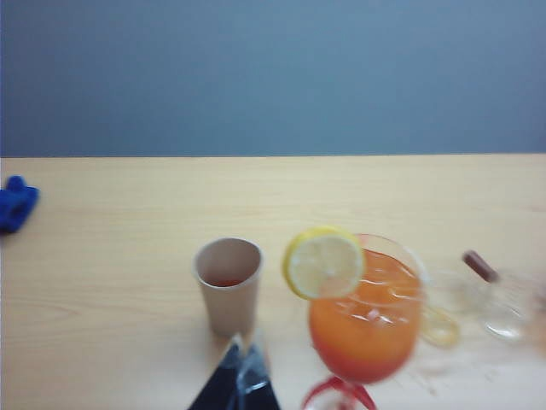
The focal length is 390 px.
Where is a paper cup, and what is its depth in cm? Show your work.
Location: (228, 262)
Edges: (218, 334), (231, 237)
Span in pixels = √((231 − 218)² + (334 − 237)²) = 98 px
True span ≈ 10.8 cm
Distance = focal length × true span ÷ span in pixels = 390 × 10.8 ÷ 98 = 43.0 cm
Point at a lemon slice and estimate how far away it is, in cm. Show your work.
Location: (322, 265)
Edges: (284, 264), (364, 260)
Span in pixels = √((364 − 284)² + (264 − 260)²) = 80 px
True span ≈ 5.1 cm
Distance = focal length × true span ÷ span in pixels = 390 × 5.1 ÷ 80 = 24.9 cm
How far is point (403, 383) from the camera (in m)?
0.399
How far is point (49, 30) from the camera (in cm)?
62.3
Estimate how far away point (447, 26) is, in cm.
66.2
